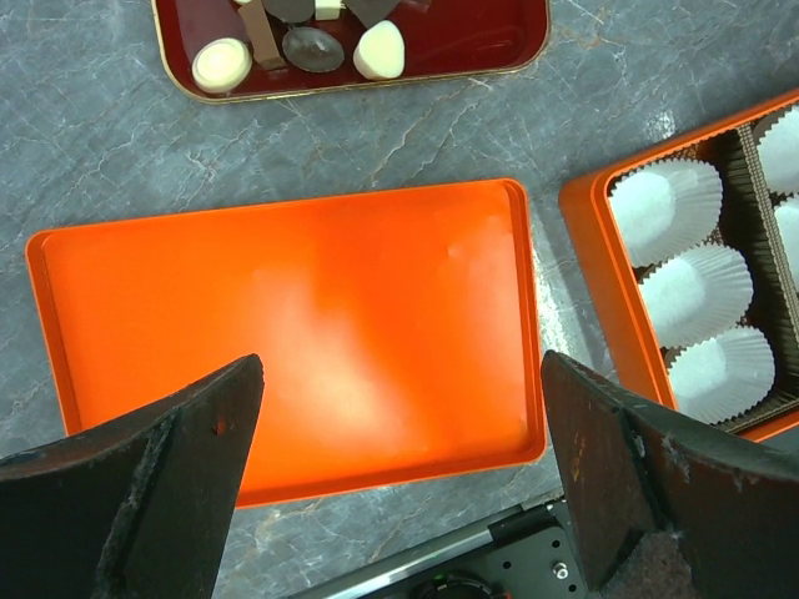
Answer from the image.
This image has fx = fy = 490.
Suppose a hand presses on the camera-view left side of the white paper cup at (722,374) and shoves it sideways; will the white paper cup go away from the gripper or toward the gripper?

away from the gripper

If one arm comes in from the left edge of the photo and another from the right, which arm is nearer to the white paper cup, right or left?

right

